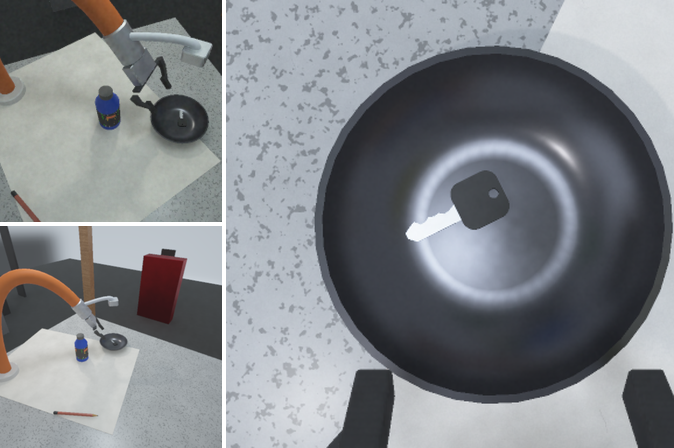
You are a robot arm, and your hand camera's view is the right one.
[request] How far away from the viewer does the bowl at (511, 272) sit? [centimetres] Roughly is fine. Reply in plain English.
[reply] The bowl at (511, 272) lies at roughly 21 cm from the camera.
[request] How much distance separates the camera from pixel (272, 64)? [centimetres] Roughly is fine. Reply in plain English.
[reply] The distance from the camera to pixel (272, 64) is 22 cm.
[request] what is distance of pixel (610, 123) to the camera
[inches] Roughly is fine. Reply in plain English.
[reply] Pixel (610, 123) appears at a camera distance of 7 in.
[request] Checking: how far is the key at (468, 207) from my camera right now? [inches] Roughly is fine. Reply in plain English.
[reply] Along the camera's viewing axis, the key at (468, 207) is 8 in out.
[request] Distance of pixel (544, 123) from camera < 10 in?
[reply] yes
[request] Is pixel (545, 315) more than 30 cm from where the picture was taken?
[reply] no
